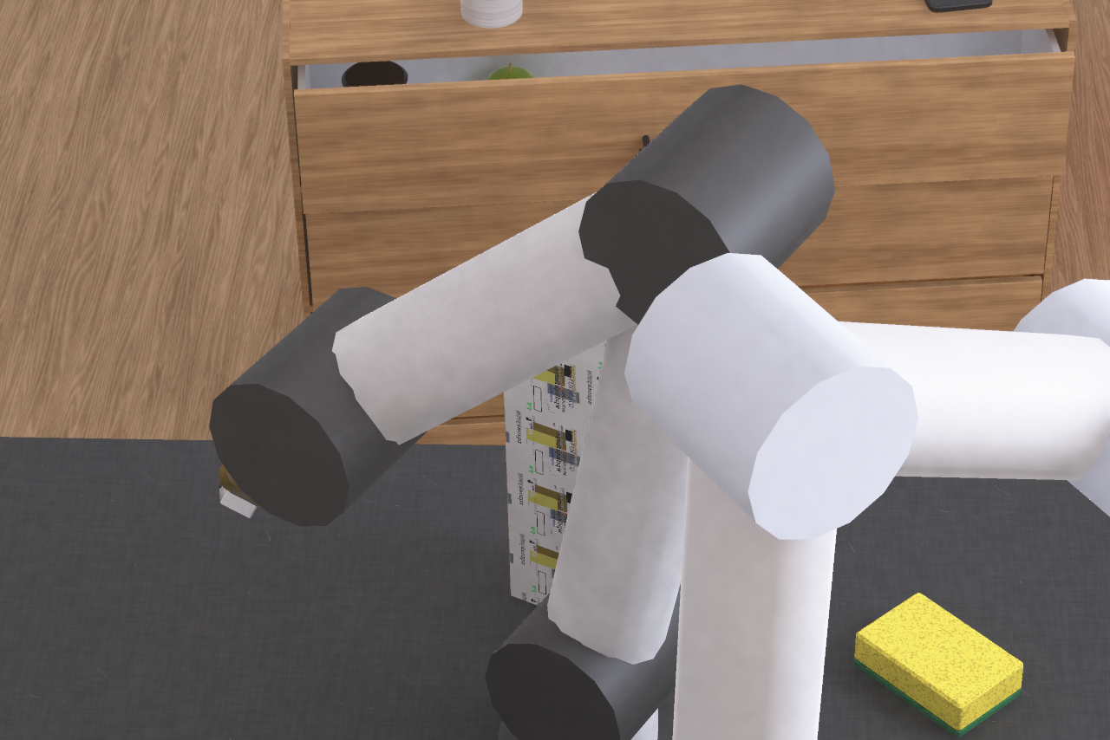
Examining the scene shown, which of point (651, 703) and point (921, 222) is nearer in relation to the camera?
point (651, 703)

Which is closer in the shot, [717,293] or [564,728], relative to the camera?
[717,293]

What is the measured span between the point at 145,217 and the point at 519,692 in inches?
91.61

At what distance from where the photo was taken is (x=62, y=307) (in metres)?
4.155

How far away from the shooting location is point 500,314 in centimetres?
185.9

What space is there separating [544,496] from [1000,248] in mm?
1441

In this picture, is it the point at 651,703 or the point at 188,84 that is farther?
the point at 188,84

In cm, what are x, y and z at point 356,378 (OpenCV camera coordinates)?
(-12.2, 0.5, 190.8)

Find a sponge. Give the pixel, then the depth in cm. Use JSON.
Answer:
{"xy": [938, 665], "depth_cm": 222.0}

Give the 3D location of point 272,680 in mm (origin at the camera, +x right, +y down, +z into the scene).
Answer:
(-206, 227, 2264)

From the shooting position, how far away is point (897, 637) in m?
2.243

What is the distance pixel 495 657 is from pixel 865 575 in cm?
37.8

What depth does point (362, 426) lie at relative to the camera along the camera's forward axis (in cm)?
190.8

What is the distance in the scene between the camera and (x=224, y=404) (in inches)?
75.90

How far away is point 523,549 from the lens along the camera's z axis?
229.5cm

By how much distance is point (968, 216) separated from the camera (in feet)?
11.621

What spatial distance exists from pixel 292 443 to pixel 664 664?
1.095 ft

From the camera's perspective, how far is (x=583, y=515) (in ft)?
6.534
